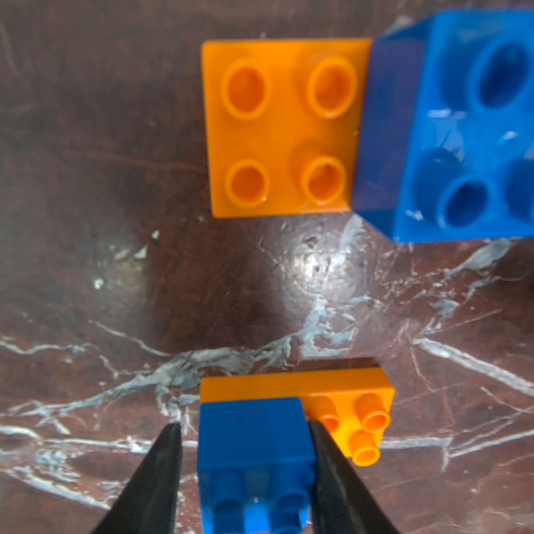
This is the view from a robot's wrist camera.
Q1. The small blue lego brick located at x=255, y=447 needs to end up where the orange lego brick located at x=282, y=90 is; how far left/right, up/down and forward/back should it go by the camera's axes?
A1. 0.4 centimetres right, 7.8 centimetres up, 2.3 centimetres back

Q2. Is the width of the orange lego brick located at x=282, y=90 over 1 centimetre?
A2. Yes

